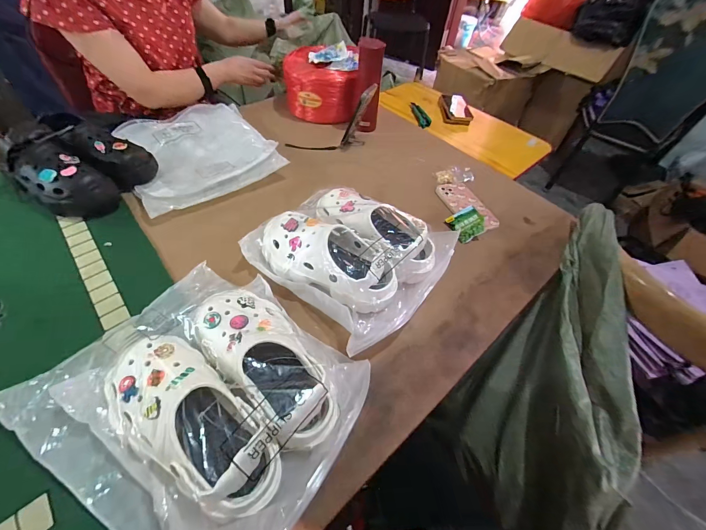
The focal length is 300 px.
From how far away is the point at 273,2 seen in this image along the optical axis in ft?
6.189

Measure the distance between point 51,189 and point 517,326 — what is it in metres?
0.979

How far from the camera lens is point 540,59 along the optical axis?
5.021 ft

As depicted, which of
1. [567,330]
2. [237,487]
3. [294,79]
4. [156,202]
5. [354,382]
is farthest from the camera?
[294,79]

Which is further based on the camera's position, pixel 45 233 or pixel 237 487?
pixel 45 233

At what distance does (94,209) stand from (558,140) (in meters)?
1.984

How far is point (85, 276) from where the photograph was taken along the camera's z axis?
0.526 metres

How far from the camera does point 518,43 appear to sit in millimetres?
1602

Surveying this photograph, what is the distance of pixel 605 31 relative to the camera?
1.378m

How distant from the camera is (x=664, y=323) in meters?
0.536

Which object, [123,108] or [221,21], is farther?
[221,21]

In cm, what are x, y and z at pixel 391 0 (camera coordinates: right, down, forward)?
(27.0, -185.8, 211.0)

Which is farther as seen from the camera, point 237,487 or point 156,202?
point 156,202

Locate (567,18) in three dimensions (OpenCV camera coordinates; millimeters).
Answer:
(1087, -1248, 1519)

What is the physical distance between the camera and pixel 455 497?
0.620m

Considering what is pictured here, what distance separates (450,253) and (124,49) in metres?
0.962

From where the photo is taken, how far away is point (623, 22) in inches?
51.71

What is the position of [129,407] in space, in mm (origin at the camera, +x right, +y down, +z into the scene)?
(-260, 165, 349)

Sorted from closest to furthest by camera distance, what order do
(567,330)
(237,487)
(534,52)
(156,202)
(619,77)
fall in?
(237,487), (567,330), (156,202), (619,77), (534,52)

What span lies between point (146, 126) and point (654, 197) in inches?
72.02

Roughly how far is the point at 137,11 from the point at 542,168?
5.776 ft

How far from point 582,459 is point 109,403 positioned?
0.672 meters

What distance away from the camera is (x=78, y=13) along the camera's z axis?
0.685m
